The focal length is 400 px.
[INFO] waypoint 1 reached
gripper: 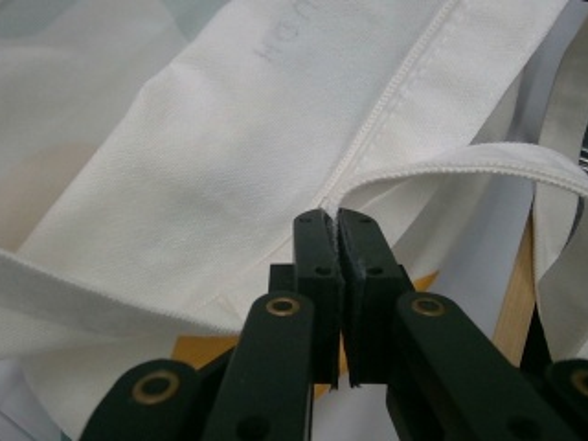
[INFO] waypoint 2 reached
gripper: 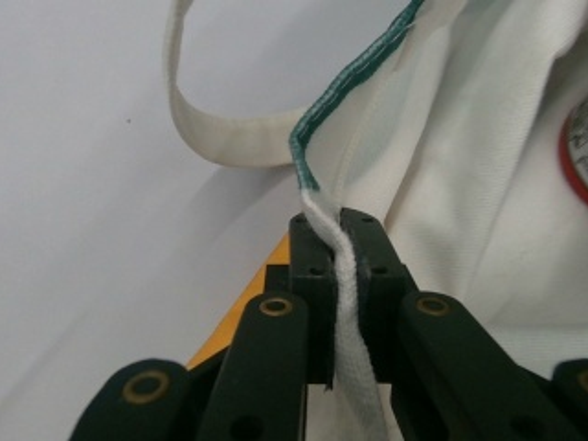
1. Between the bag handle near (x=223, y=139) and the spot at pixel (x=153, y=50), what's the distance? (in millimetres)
Approximately 77 millimetres.
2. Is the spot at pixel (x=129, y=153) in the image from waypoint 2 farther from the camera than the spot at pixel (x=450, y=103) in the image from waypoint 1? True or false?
True.
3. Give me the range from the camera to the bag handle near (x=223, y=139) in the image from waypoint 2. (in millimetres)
Approximately 161 millimetres.
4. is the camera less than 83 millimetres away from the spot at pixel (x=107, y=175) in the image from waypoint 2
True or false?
False.
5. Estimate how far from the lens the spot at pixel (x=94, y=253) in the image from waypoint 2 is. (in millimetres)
Approximately 169 millimetres.
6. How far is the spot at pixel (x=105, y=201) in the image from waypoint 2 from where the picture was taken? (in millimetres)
Approximately 176 millimetres.
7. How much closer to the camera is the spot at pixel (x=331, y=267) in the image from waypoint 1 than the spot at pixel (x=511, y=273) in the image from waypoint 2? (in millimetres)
66 millimetres.
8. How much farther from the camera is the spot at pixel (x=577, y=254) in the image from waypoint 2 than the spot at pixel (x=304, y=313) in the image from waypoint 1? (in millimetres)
80 millimetres.
